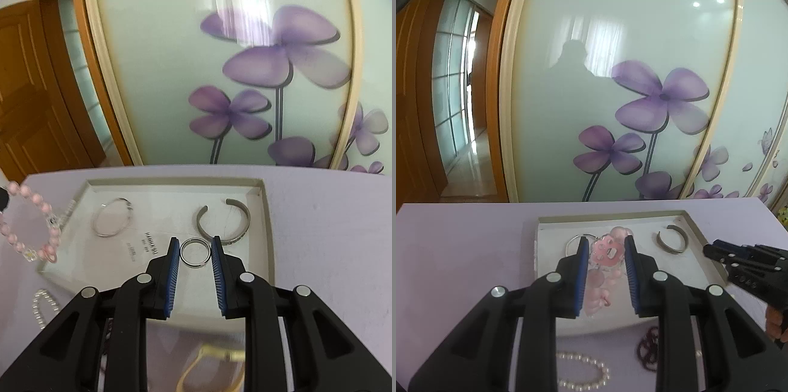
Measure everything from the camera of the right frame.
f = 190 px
From the viewpoint of this photo, the spot at (590, 38) is 41.2 cm away.
From the viewpoint of this photo, the spot at (575, 40) is 41.3 cm away.
From the viewpoint of this photo, the spot at (650, 158) is 73.9 cm away.
From the viewpoint of this photo, the spot at (656, 344) is 17.0 cm away.
From the viewpoint of this photo, the spot at (715, 143) is 76.9 cm away.
From the viewpoint of this photo, the spot at (628, 241) is 11.1 cm away.
